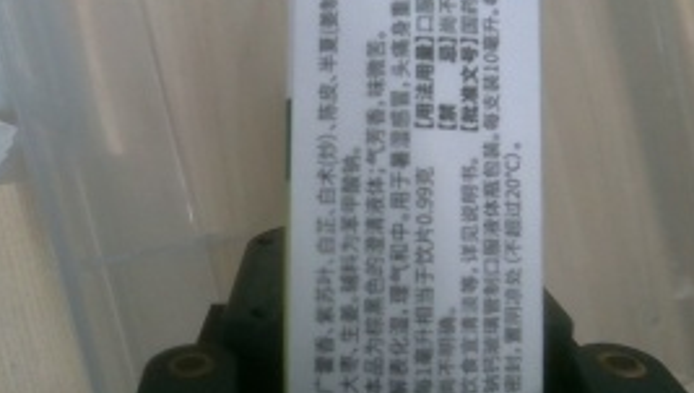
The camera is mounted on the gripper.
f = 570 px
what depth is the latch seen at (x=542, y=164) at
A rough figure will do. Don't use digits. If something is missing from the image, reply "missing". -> missing
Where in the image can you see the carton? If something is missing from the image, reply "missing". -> (x=414, y=183)
